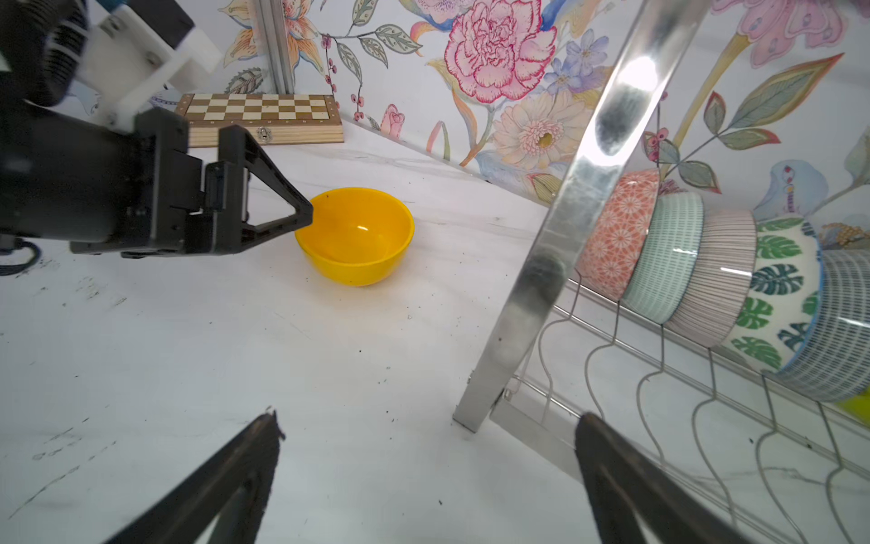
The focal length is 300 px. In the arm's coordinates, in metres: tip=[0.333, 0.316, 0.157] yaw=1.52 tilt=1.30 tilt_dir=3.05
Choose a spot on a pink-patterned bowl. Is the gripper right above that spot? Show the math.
Pink-patterned bowl: pixel (616, 236)
Spot straight below the gripper: (395, 523)
Offset right in the image ≈ 0.163 m
Offset up in the image ≈ 0.153 m
Image right, in the arm's axes = (cos(yaw), sin(yaw)) = (cos(1.52), sin(1.52)) = (0.051, 0.999)
Image up, in the arm's axes = (-sin(yaw), cos(yaw)) = (-0.999, 0.051)
Move = offset right × image right + offset up × image up = 0.163 × (0.051, 0.999) + 0.153 × (-0.999, 0.051) = (-0.145, 0.171) m
Target = tip + move = (0.333, 0.316) + (-0.145, 0.171) = (0.188, 0.487) m
Distance to move = √((-0.145)² + 0.171²) = 0.224 m
Lined up (within 0.02 m)? 0.224 ≥ 0.02, so no
